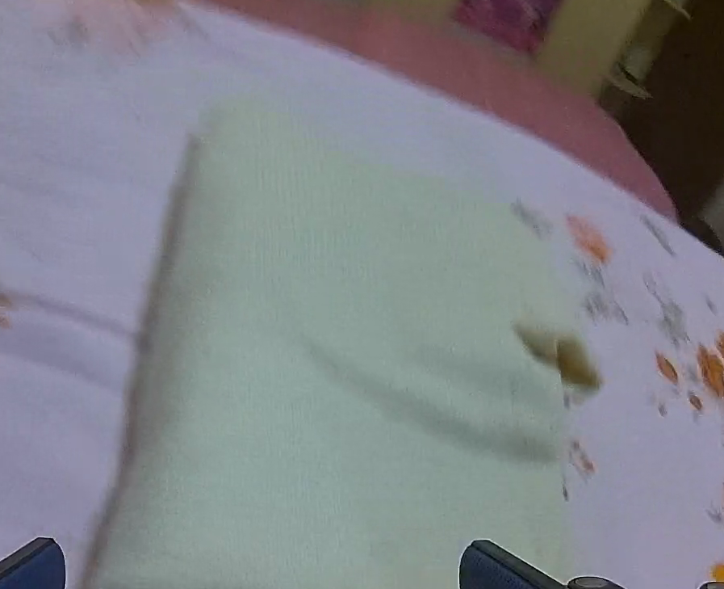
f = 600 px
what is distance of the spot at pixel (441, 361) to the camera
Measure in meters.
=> Roughly 0.275 meters from the viewpoint.
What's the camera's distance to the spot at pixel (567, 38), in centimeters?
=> Estimated at 240.9 centimeters.
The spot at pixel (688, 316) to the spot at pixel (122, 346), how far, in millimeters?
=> 436 millimeters
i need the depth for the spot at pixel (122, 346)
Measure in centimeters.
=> Approximately 21.8 centimeters.
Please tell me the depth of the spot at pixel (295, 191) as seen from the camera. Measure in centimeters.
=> Around 32.2 centimeters.
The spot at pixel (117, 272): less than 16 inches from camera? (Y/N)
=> Y
